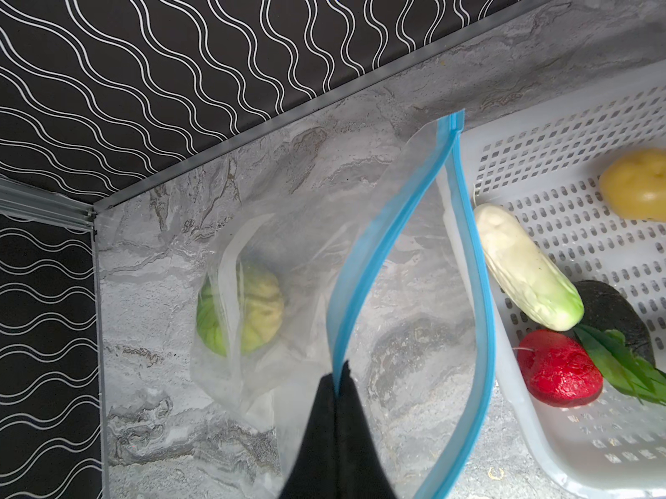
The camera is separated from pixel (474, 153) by 25.2 centimetres.
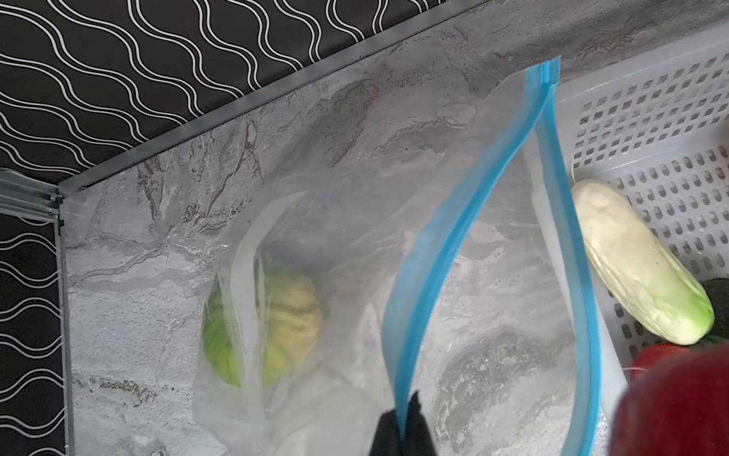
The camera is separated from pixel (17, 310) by 50.5 centimetres.
